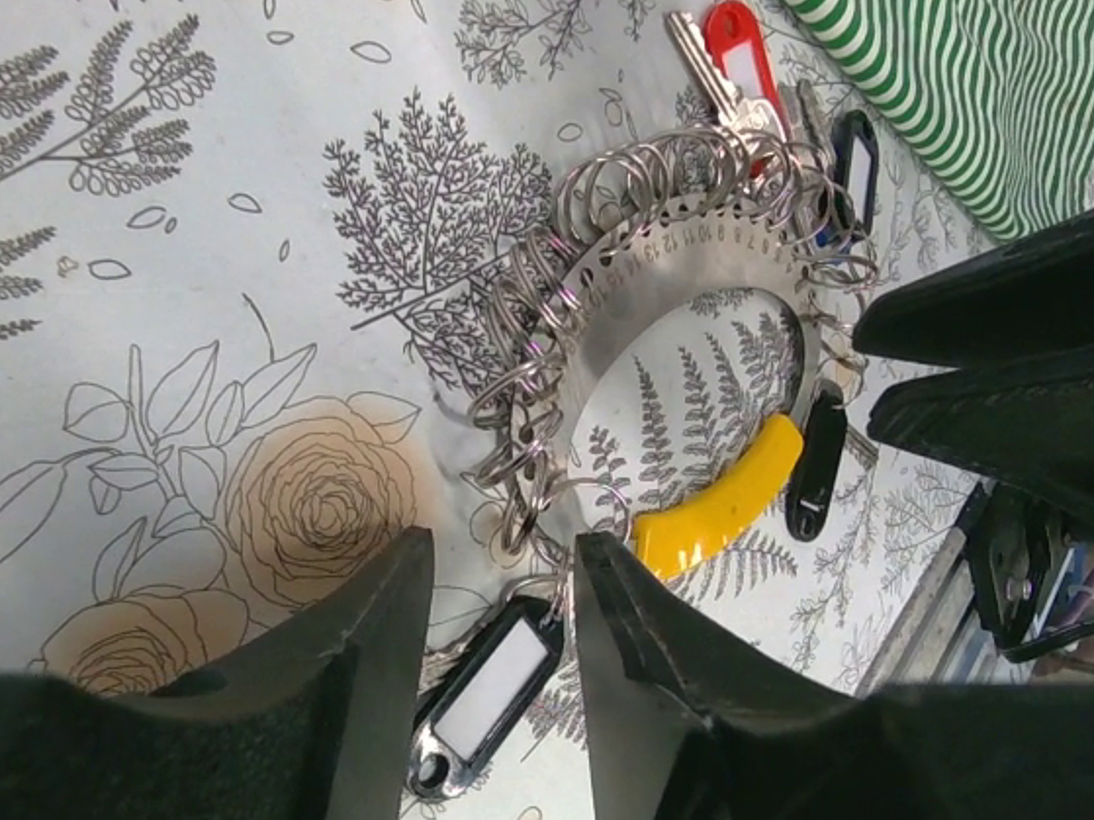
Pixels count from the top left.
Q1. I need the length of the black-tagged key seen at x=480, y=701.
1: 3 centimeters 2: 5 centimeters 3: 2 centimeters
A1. 2: 5 centimeters

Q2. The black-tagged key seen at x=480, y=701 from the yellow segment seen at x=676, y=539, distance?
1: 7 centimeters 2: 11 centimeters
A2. 1: 7 centimeters

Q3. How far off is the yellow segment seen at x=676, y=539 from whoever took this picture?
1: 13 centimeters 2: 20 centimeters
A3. 2: 20 centimeters

